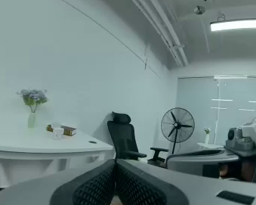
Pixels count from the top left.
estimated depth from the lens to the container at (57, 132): 668 millimeters
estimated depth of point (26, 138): 510 millimeters
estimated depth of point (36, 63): 866 millimeters
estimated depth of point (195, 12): 1608 millimeters
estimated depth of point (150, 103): 2703 millimeters
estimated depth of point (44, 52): 925 millimeters
